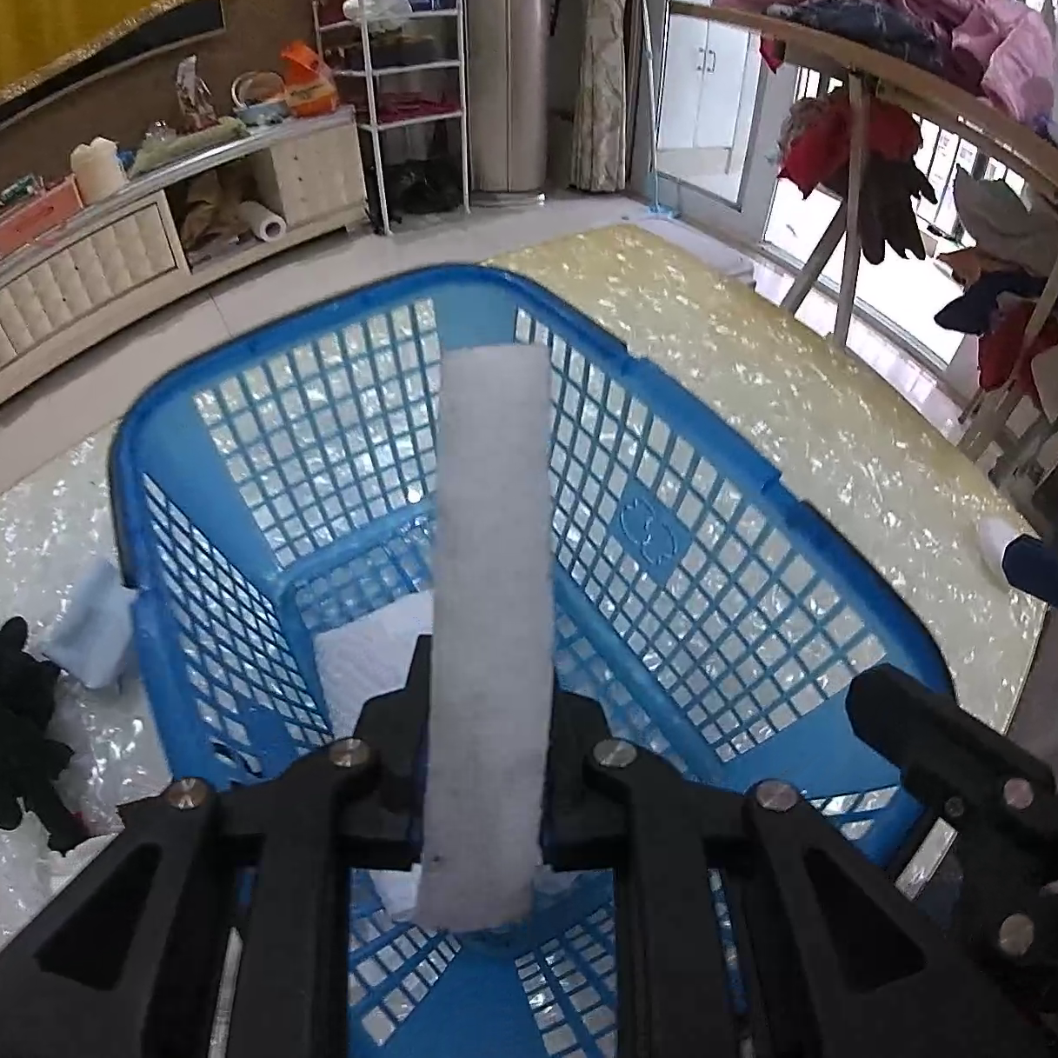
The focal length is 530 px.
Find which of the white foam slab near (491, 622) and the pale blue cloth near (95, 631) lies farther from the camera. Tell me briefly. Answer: the pale blue cloth
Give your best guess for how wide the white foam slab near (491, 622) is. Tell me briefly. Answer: The white foam slab near (491, 622): about 1.7 centimetres.
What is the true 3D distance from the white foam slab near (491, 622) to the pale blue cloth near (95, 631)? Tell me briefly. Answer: Roughly 26.9 centimetres in a straight line.
